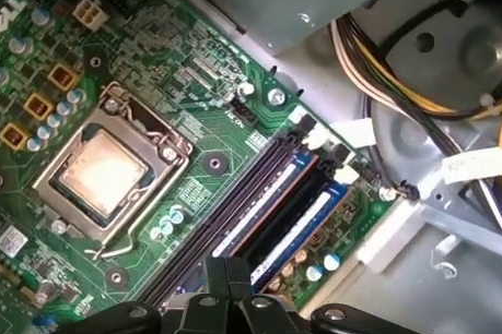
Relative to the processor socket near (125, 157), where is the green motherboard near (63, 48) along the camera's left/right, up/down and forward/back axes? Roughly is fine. 3 cm to the left; 5 cm up; 0 cm forward
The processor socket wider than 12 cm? No
